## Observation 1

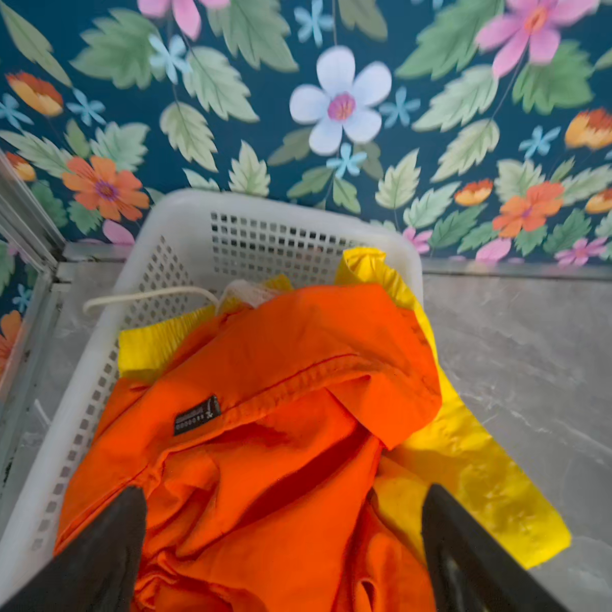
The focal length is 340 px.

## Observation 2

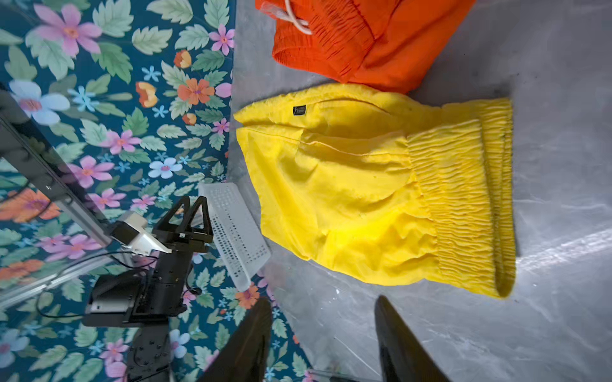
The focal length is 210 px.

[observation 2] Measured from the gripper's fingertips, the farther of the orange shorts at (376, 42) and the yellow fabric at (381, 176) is the orange shorts.
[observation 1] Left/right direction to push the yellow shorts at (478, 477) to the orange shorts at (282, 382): left.
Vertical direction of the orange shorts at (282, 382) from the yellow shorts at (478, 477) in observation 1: up
